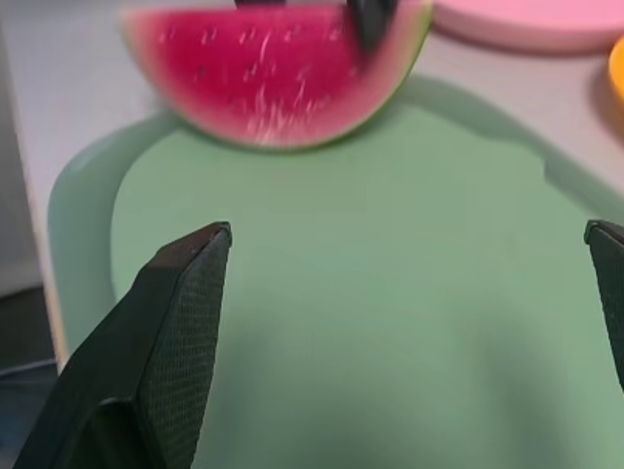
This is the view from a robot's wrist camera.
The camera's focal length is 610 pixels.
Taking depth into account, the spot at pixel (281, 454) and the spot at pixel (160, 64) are eighteen centimetres apart.
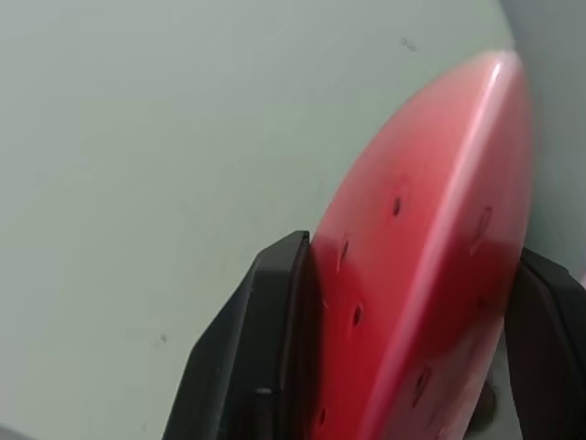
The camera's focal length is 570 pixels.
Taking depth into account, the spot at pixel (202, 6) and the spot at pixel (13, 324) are eleven centimetres apart.
